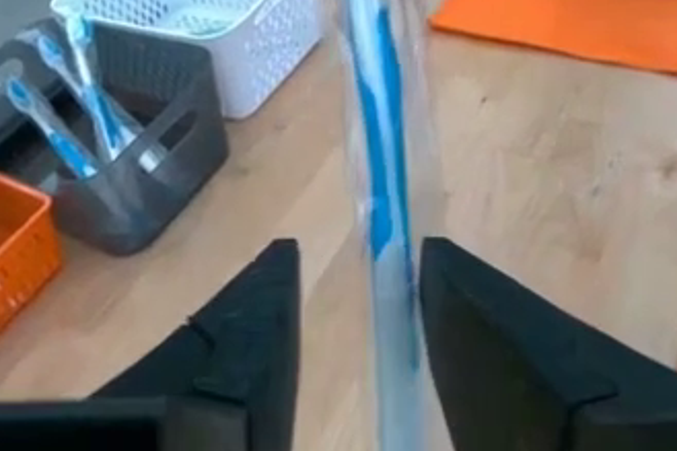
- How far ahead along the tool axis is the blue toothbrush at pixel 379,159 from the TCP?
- 0.4 inches
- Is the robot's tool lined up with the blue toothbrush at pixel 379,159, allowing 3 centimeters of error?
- yes
